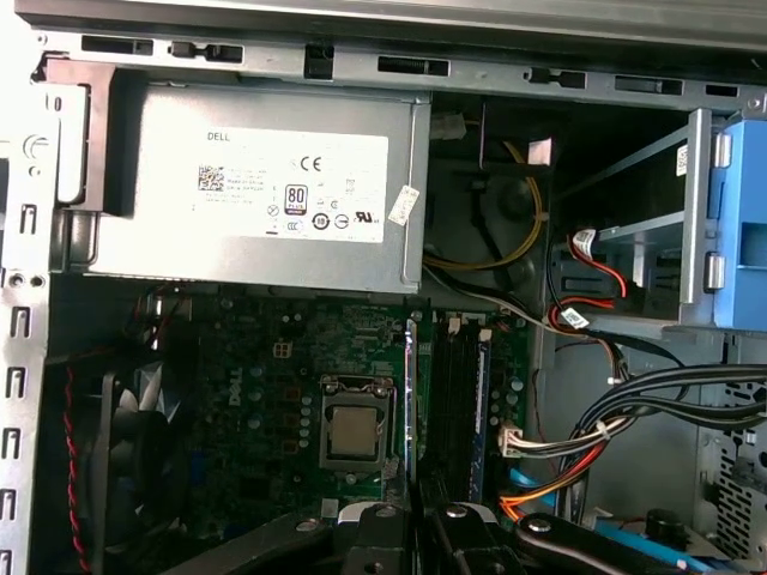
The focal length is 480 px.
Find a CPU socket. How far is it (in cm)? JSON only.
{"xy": [357, 401], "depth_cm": 32.6}
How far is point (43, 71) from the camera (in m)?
0.18
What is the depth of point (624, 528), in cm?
33.8
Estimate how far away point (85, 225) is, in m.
0.18
